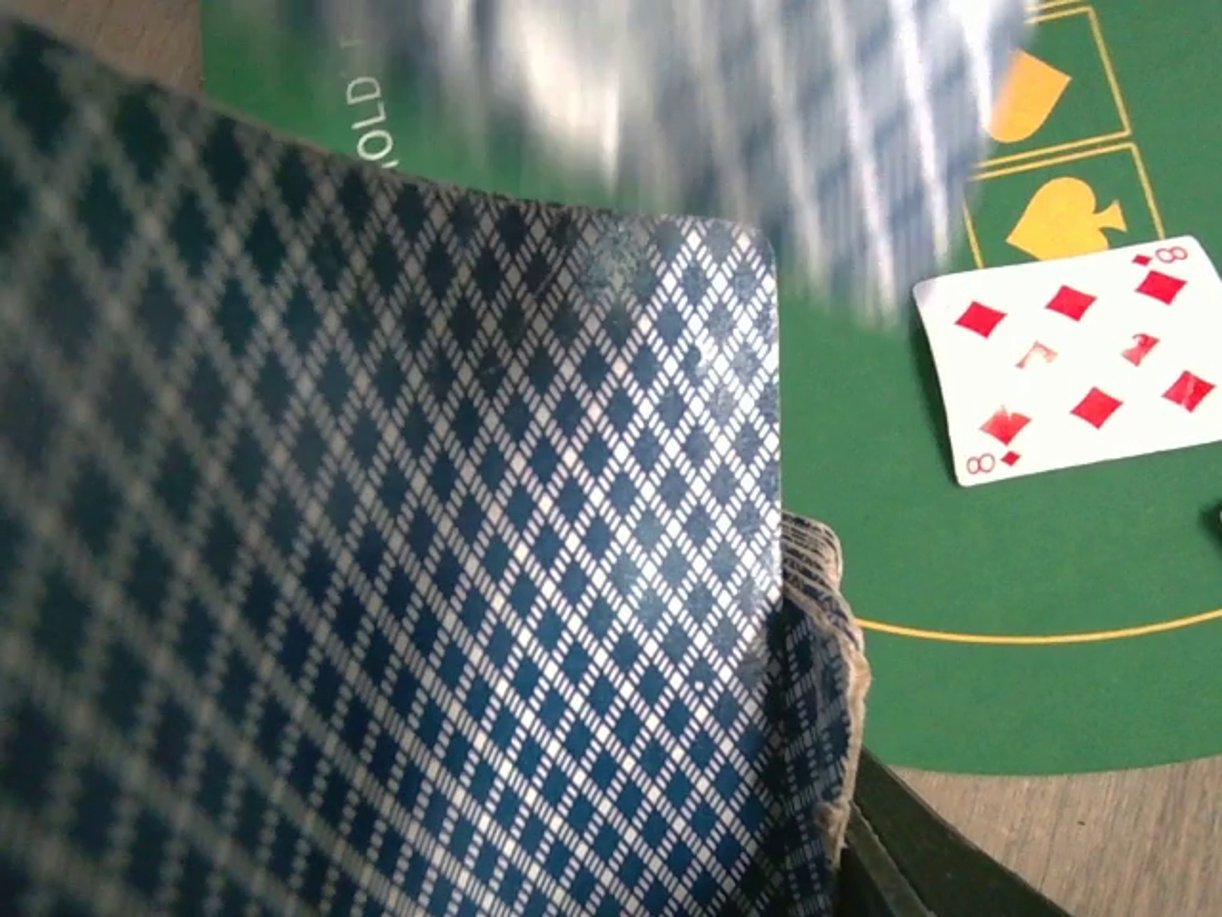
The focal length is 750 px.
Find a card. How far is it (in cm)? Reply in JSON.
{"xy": [1075, 362], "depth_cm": 20.8}
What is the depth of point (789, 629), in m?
0.061
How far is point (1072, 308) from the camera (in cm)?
21.0
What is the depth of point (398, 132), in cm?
22.7
